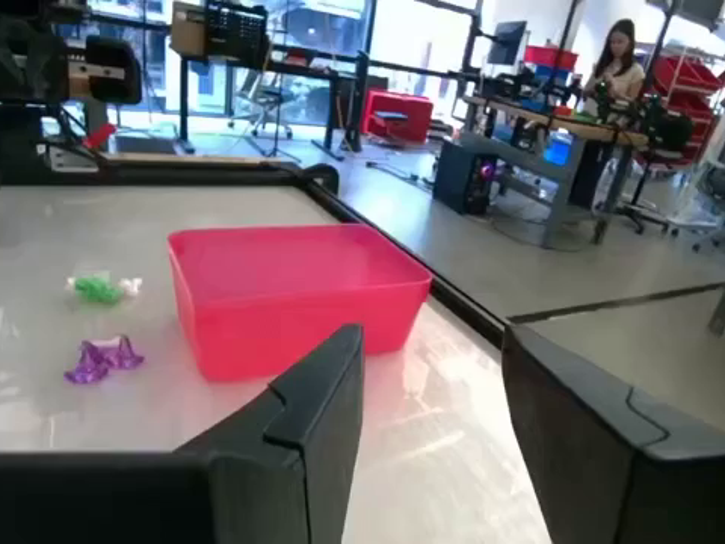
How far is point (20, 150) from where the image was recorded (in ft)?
1.986

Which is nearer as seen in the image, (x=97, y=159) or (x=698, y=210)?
(x=97, y=159)

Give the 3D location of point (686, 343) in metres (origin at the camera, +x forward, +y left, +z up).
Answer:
(2.180, -1.515, -0.336)

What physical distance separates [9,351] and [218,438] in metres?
0.353

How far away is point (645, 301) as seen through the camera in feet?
8.384

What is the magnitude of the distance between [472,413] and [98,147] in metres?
0.645

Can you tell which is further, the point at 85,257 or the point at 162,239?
the point at 162,239

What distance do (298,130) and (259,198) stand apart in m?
3.137

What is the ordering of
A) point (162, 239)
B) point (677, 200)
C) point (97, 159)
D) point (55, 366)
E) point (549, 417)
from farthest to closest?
point (677, 200), point (97, 159), point (162, 239), point (55, 366), point (549, 417)

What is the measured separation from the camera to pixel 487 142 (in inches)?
122.57

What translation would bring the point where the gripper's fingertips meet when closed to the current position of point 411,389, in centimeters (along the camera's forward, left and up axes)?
(25.6, -1.8, -6.9)

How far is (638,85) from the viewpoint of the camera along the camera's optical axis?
2956 millimetres

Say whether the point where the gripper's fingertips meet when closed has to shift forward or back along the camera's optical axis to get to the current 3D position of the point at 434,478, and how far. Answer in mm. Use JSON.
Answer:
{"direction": "forward", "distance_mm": 183}

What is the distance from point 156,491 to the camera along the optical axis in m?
0.035

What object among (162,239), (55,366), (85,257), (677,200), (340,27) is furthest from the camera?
(677,200)

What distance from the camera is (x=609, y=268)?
290.6 centimetres

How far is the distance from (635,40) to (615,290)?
161.3 centimetres

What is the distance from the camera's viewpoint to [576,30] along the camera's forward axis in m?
3.183

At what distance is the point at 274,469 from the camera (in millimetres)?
50

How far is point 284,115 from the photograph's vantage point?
356.5 cm

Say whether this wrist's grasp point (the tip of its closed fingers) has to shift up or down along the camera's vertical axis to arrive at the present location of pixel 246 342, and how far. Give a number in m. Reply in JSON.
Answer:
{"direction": "down", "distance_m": 0.028}

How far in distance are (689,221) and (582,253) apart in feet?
3.946

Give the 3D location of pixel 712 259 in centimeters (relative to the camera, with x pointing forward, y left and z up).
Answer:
(339.9, -256.4, 9.4)

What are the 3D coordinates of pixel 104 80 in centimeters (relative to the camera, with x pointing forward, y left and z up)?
(50.0, 25.2, 18.8)

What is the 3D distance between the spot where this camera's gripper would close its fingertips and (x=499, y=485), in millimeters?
223

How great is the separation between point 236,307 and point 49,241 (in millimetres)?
290

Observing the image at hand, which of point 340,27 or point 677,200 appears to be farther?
point 677,200
